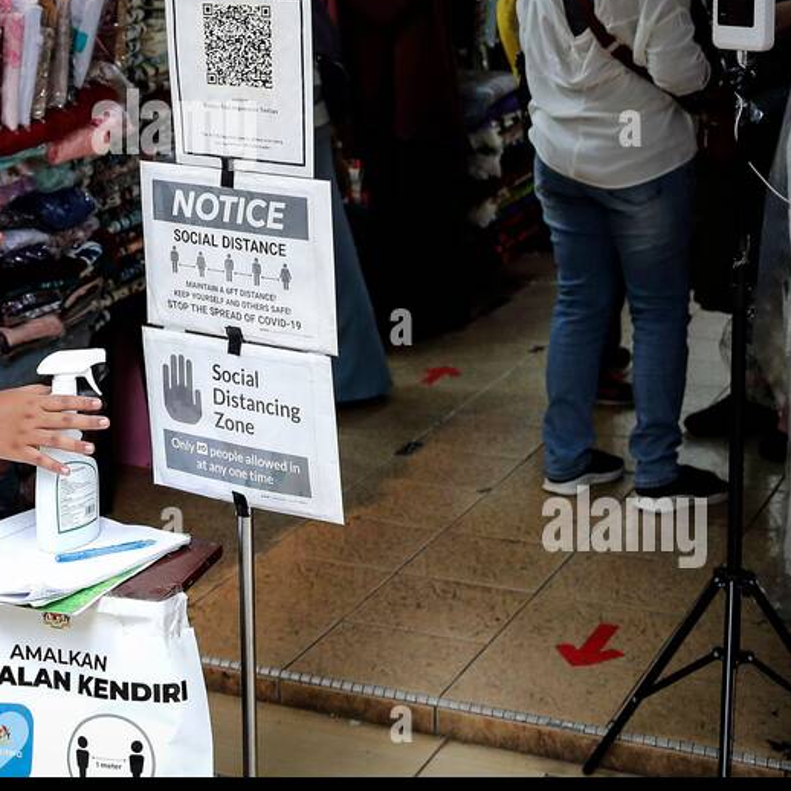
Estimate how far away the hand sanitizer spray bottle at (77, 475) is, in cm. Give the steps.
Edges: (72, 349), (67, 553)
Actual span ≈ 29.4 cm
Apparent span = √((72 - 67)² + (553 - 349)²) = 204 px
Focal length ≈ 1820 px
Depth = focal length · actual span / apparent span = 1820 · 29.4 / 204 = 262.3 cm
